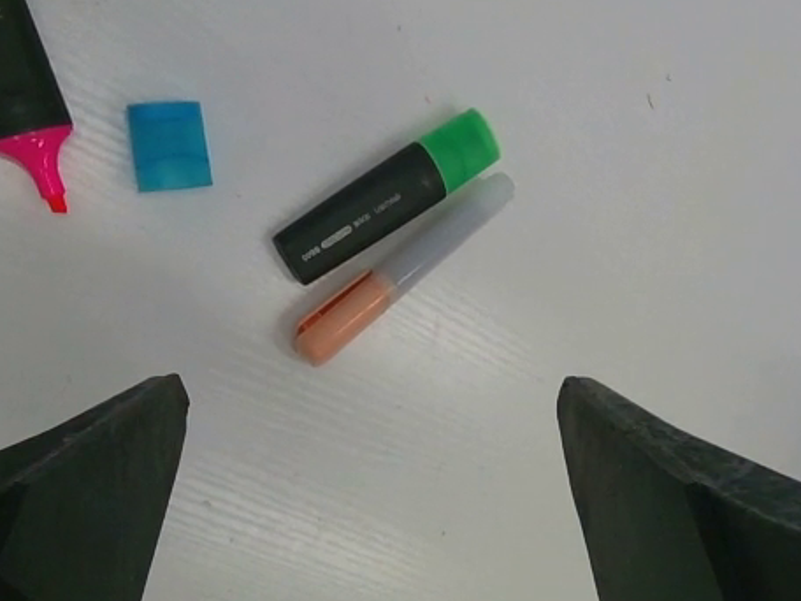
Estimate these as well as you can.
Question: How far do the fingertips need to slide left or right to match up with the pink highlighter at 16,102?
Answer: Left 113 mm

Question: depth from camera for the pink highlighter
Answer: 212 mm

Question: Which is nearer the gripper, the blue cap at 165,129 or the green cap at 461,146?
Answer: The blue cap

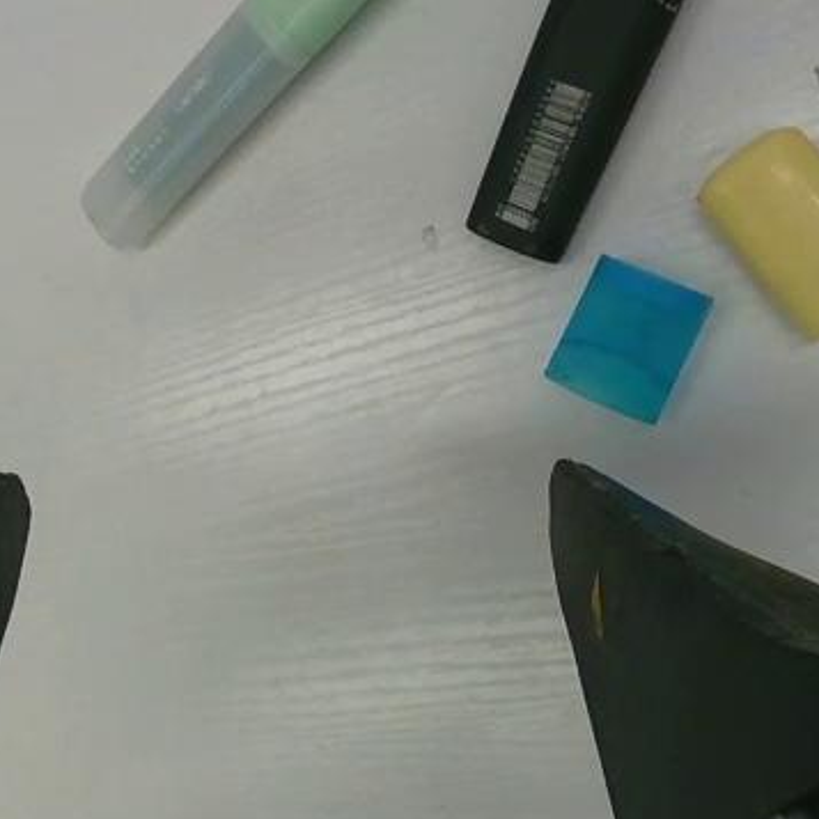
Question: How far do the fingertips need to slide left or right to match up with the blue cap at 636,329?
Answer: Right 74 mm

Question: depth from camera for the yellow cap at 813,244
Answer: 177 mm

